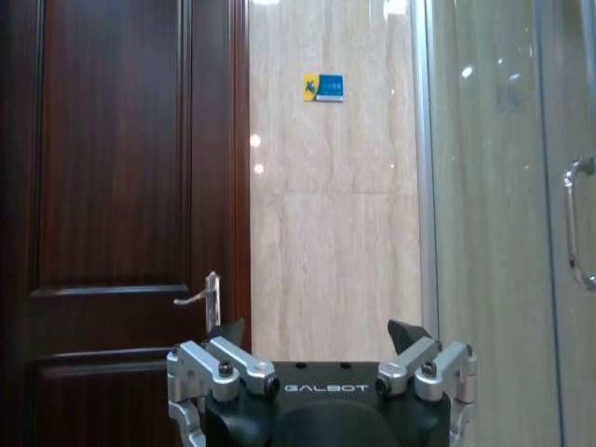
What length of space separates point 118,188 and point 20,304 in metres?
0.365

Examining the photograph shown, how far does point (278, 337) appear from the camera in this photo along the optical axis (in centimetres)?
85.9

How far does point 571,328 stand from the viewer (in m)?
0.523

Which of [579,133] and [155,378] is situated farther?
[155,378]

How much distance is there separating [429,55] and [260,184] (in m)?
0.589

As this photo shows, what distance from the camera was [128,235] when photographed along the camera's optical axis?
0.911 meters

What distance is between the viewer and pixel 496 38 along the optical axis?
0.680 meters

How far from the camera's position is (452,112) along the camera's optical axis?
86.3 cm

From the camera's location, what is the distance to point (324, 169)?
90.5 centimetres

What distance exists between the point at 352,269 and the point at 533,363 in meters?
0.444

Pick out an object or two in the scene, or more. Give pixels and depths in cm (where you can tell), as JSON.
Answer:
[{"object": "blue sign", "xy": [324, 88], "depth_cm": 92.0}, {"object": "wall", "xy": [331, 213], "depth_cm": 90.0}, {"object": "glass shower door", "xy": [507, 206]}]

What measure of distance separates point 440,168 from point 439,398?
0.867 m

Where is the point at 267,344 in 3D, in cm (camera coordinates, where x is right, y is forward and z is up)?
(-9.8, 85.4, -24.6)

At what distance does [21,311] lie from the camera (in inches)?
34.04

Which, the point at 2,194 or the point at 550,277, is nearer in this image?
the point at 550,277

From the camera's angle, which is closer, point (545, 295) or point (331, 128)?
point (545, 295)

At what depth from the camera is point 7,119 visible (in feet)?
2.892

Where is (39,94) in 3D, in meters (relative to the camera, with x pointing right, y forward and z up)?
(-0.784, 0.897, 0.296)
